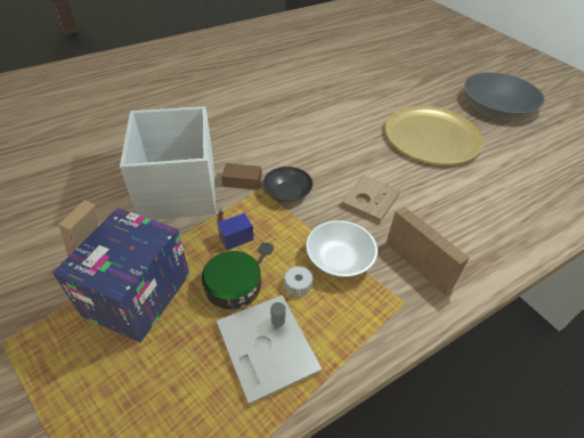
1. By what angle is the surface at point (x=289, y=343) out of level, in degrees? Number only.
0
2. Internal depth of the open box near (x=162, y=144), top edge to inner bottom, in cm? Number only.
11.4
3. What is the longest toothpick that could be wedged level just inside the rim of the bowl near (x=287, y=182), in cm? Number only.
8.6
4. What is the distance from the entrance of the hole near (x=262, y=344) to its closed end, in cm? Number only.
0.6
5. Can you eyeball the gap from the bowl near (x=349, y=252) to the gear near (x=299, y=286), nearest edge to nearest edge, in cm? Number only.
1.2
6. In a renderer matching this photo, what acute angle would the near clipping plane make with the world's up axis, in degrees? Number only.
47
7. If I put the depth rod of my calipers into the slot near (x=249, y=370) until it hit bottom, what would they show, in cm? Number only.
0.7
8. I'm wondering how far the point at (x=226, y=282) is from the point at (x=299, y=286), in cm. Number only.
10.5
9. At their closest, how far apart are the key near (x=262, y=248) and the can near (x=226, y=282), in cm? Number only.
1.3
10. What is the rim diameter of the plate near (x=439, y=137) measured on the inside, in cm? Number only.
19.6
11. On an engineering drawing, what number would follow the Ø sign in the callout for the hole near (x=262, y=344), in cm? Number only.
2.5
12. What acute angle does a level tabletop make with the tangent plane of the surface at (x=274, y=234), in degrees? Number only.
0
